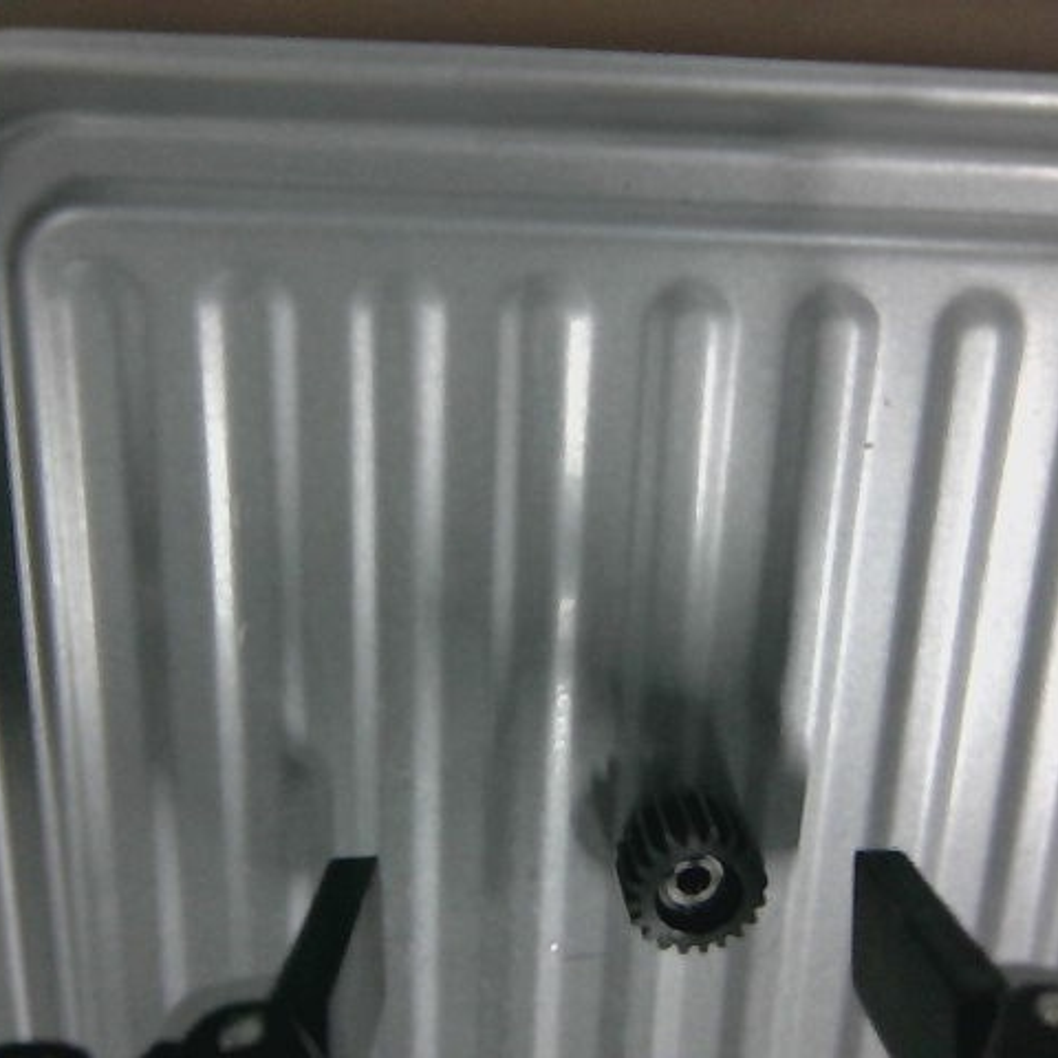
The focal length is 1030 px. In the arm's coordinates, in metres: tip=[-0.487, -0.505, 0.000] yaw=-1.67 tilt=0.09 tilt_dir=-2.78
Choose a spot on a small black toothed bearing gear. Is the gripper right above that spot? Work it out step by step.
Small black toothed bearing gear: at (693, 876)
Spot straight below the gripper: (613, 898)
Error right in the image ~ 0.011 m
Error up in the image ~ 0.006 m
Image right, in the arm's axes = (cos(yaw), sin(yaw)) = (cos(-1.67), sin(-1.67)) = (-0.099, -0.995)
Image up, in the arm's axes = (-sin(yaw), cos(yaw)) = (0.995, -0.099)
Move = error right * image right + error up * image up = 0.011 * (-0.099, -0.995) + 0.006 * (0.995, -0.099) = (0.005, -0.012) m
Target = tip + move = (-0.487, -0.505) + (0.005, -0.012) = (-0.482, -0.517) m
Length of the move = sqrt(0.005**2 + (-0.012)**2) = 0.013 m
Lined up (within 0.02 m)? 0.013 < 0.02, so yes
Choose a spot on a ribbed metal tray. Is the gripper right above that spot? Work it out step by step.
Ribbed metal tray: at (393, 452)
Spot straight below the gripper: (613, 898)
Error right in the image ~ -0.030 m
Error up in the image ~ 0.070 m
Image right, in the arm's axes = (cos(yaw), sin(yaw)) = (cos(-1.67), sin(-1.67)) = (-0.099, -0.995)
Image up, in the arm's axes = (-sin(yaw), cos(yaw)) = (0.995, -0.099)
Move = error right * image right + error up * image up = -0.030 * (-0.099, -0.995) + 0.070 * (0.995, -0.099) = (0.073, 0.023) m
Target = tip + move = (-0.487, -0.505) + (0.073, 0.023) = (-0.414, -0.482) m
Length of the move = sqrt(0.073**2 + 0.023**2) = 0.077 m
Lined up (within 0.02 m)? 0.077 >= 0.02, so no
